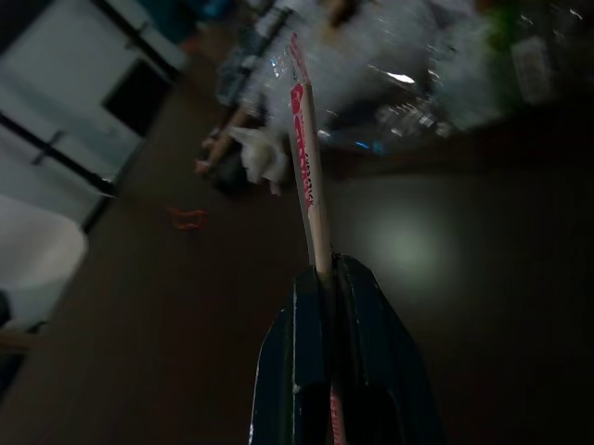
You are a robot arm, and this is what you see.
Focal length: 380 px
Question: Looking at this photo, what's the depth of the surface at (262, 190)?
Answer: approx. 0.365m

Question: Along the viewing direction, how far away is the packet at (310, 189)?
Answer: approx. 0.104m

Question: The surface at (380, 140): less than 0.1m from camera?
Answer: no

Question: The surface at (368, 58) or the surface at (538, 42), which one's closer?
Answer: the surface at (538, 42)

Question: I want to know how far the surface at (451, 88) is from the camera.
Answer: approx. 0.216m

